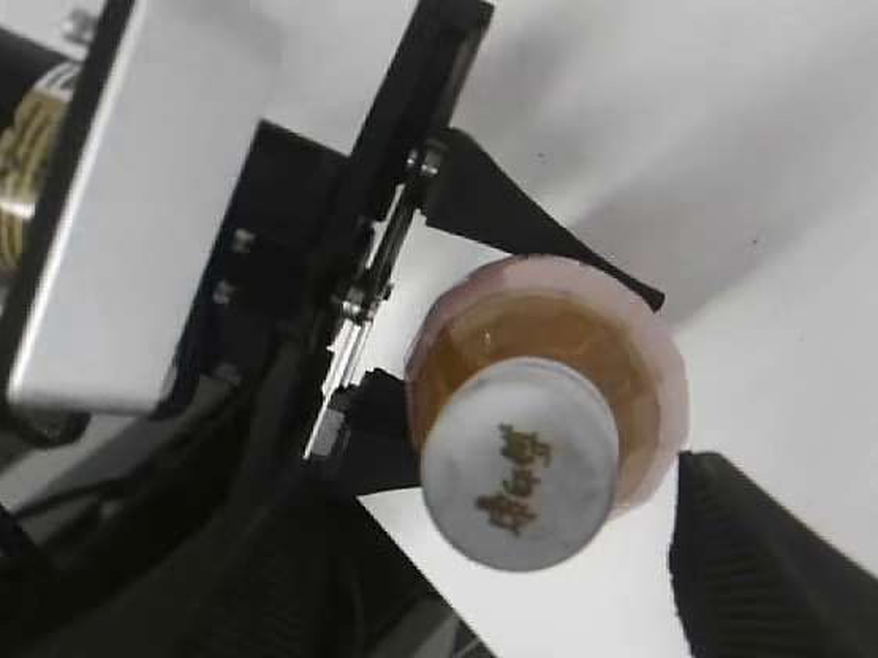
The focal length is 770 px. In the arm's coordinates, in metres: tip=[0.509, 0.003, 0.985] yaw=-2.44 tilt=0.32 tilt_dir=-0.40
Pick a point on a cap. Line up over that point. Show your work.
Cap: at (519, 465)
Spot straight below the gripper: (499, 513)
Gap right in the picture ≈ 0.004 m
Gap up in the picture ≈ 0.011 m
Picture right, in the arm's axes = (cos(yaw), sin(yaw)) = (cos(-2.44), sin(-2.44)) = (-0.764, -0.645)
Picture up, in the arm's axes = (-sin(yaw), cos(yaw)) = (0.645, -0.764)
Move = gap right × picture right + gap up × picture up = 0.004 × (-0.764, -0.645) + 0.011 × (0.645, -0.764) = (0.004, -0.011) m
Goal = tip + move = (0.509, 0.003) + (0.004, -0.011) = (0.513, -0.008) m
Distance to move = √(0.004² + (-0.011)²) = 0.012 m
Already lined up (within 0.02 m)? 0.012 < 0.02, so yes
